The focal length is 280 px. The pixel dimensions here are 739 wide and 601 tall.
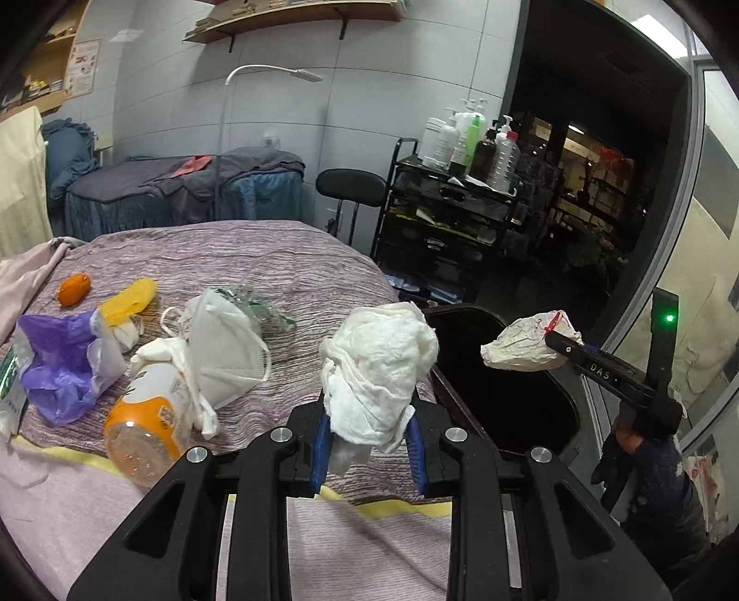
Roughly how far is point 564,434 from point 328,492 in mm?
377

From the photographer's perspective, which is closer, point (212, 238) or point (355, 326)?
point (355, 326)

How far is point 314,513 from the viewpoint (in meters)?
0.13

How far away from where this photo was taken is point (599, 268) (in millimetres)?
1570

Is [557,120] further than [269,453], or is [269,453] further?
[557,120]

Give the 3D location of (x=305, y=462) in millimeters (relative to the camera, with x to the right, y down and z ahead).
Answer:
(-18, 42, 70)

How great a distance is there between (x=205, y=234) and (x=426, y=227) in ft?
1.84

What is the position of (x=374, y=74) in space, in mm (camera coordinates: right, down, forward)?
(17, -1000, 895)

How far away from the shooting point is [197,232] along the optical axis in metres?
0.40

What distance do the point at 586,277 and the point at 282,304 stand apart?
2.10m

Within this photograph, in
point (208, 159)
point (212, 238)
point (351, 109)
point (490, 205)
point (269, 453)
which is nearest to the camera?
point (269, 453)

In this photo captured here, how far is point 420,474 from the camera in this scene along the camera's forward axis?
0.07m

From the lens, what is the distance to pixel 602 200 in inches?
114.15

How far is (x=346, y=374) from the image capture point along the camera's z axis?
0.317 feet

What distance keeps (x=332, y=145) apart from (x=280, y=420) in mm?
1246

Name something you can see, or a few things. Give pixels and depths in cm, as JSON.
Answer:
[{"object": "dark trash bin", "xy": [569, 416], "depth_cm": 33.3}, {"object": "white face mask", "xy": [221, 346], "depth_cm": 22.1}, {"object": "crumpled white cloth wad", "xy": [379, 364], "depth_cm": 9.5}, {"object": "striped bedspread", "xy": [287, 263], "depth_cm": 36.2}, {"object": "yellow wrapper", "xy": [132, 298], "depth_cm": 22.2}, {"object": "orange-labelled plastic bottle", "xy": [142, 420], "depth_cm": 11.5}]

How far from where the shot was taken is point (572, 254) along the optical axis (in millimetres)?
1592

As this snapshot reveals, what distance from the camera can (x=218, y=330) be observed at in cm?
21.8
